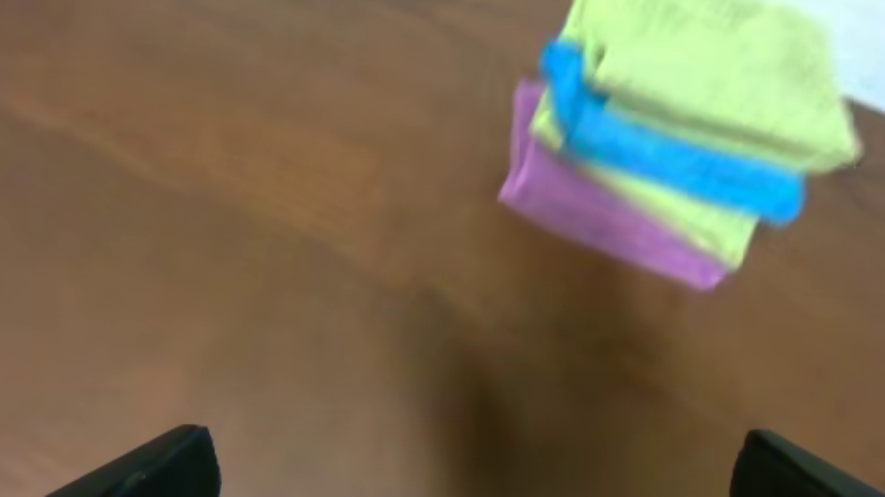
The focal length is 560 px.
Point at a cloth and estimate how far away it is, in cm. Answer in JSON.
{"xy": [740, 184], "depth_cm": 32.4}
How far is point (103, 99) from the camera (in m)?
0.39
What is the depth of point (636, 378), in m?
0.34
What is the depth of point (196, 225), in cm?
35.2
